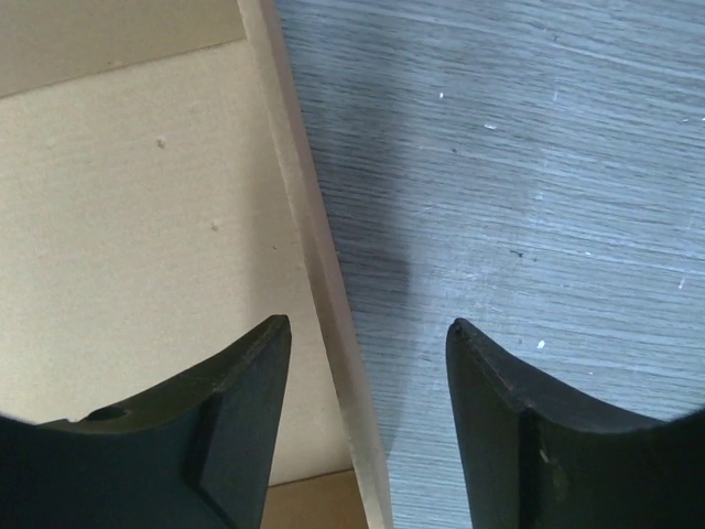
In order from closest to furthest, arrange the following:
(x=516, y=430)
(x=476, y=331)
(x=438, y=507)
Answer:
(x=516, y=430) → (x=476, y=331) → (x=438, y=507)

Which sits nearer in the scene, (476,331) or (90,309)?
(476,331)

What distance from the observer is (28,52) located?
15.3 cm

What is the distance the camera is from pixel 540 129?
0.581 feet

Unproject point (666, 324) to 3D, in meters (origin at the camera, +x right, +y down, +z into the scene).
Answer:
(0.133, 0.025, 0.193)

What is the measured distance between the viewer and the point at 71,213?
18.3 centimetres

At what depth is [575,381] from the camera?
0.653ft

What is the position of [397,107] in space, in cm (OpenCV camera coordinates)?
(1.7, -5.8, 17.6)

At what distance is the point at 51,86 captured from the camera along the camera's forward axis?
0.569 ft

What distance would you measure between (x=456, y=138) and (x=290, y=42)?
0.228 ft

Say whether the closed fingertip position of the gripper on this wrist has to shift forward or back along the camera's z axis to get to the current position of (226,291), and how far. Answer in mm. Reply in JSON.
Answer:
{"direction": "forward", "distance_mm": 41}

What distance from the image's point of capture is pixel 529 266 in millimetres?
188

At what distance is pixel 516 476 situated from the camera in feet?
0.25

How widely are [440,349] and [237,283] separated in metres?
0.09

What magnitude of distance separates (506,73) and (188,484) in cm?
16.6

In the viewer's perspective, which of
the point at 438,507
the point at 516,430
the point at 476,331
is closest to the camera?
the point at 516,430

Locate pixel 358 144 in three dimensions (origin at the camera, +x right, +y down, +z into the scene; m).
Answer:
(0.003, -0.045, 0.179)

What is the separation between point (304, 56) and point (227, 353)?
0.11 m

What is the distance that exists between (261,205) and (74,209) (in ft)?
0.23

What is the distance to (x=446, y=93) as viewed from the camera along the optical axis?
0.573 feet

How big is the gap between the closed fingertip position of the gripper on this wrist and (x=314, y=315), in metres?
0.05

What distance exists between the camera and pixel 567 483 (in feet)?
0.19

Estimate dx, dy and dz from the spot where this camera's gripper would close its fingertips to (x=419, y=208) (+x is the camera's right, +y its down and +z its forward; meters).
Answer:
(0.022, -0.041, 0.035)

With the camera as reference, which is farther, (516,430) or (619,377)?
(619,377)

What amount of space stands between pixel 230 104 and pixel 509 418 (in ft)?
0.47

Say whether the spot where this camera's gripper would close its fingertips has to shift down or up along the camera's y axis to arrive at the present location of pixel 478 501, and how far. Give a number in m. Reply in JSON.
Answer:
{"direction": "down", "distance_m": 0.034}
